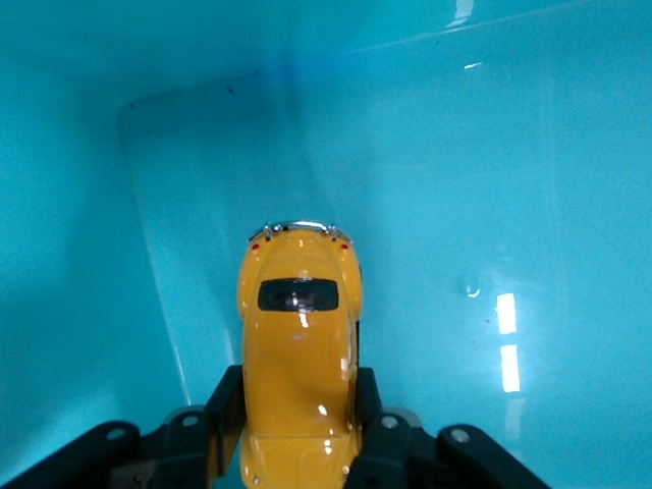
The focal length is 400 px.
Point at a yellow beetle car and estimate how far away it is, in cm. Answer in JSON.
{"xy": [300, 284], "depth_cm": 13.9}
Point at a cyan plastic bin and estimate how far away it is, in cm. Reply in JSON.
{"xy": [472, 137], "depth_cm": 17.3}
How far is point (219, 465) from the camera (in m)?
0.122
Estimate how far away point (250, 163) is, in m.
0.184
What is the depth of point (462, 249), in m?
0.181
